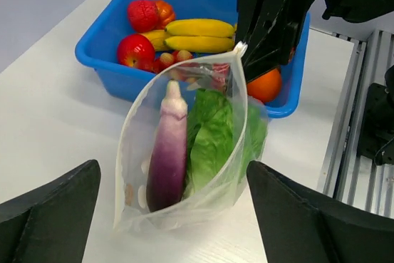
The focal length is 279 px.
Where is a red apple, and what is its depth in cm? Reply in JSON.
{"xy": [134, 49], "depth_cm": 56.5}
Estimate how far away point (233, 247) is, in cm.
44.0
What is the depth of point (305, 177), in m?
0.505
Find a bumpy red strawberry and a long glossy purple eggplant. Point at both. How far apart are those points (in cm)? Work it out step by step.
Bumpy red strawberry: at (143, 13), depth ≈ 57.6 cm
Long glossy purple eggplant: at (167, 152), depth ≈ 29.6 cm
Offset in the image plane ≈ 27.6 cm
Depth offset = 57.6 - 29.6 = 28.0 cm
Distance = sqrt(offset in the image plane^2 + depth offset^2) = sqrt(27.6^2 + 28.0^2) = 39.3 cm
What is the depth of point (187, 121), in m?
0.318
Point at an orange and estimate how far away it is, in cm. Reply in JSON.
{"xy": [264, 87], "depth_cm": 50.9}
